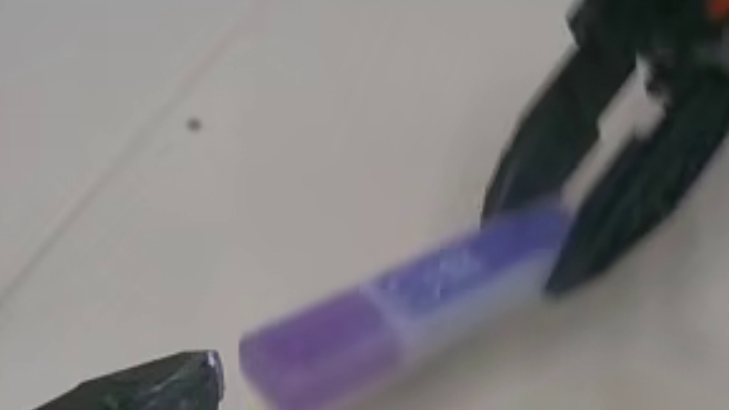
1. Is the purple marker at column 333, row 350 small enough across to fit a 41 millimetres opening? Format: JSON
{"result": true}
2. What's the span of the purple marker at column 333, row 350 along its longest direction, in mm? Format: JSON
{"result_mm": 101}
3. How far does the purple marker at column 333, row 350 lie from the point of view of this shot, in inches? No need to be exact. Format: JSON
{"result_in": 11}
